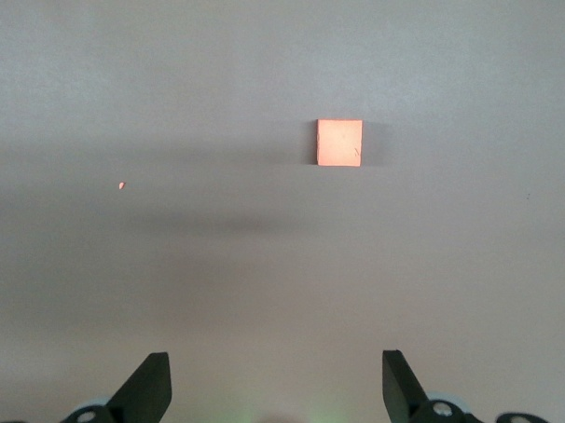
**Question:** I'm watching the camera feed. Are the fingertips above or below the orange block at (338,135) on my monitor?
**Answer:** below

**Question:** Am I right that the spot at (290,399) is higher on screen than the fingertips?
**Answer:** no

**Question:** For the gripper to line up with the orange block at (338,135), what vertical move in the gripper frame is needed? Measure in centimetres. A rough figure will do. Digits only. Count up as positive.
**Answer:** +14

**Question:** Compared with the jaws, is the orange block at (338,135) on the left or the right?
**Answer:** right

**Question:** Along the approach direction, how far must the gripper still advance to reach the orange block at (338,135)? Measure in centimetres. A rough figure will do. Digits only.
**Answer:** 35

